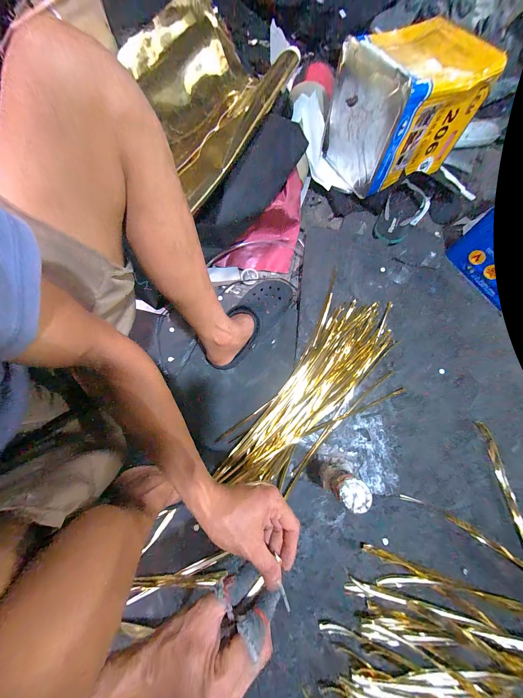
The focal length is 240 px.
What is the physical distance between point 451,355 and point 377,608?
532mm

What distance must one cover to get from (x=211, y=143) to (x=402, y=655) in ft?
3.53

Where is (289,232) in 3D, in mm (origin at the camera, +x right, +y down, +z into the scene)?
(76, -313, 638)

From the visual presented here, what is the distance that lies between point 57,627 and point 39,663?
0.02 metres

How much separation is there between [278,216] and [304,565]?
30.99 inches

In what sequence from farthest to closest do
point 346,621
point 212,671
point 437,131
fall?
point 437,131, point 346,621, point 212,671

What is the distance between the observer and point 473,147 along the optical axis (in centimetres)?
71.4

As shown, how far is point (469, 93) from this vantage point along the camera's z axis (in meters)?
0.51

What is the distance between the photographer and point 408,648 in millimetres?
410

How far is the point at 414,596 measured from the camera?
0.43 metres

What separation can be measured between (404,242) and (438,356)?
0.31m

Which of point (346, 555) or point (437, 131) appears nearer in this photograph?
point (346, 555)

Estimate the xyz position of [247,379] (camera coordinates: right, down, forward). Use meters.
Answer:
(-0.035, 0.076, 0.585)

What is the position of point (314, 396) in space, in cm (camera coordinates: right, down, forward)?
(12.4, 11.2, 56.0)

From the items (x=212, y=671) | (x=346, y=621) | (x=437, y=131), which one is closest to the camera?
(x=212, y=671)

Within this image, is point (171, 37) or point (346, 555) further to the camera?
point (171, 37)

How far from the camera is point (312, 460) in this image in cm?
52.2

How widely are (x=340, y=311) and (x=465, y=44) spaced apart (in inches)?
22.81

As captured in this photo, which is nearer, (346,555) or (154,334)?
(346,555)

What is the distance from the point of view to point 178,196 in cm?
30.4

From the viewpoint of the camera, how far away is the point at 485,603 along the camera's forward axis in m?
0.43

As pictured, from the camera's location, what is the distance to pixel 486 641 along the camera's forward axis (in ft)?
1.33

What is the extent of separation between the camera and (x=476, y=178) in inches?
28.25
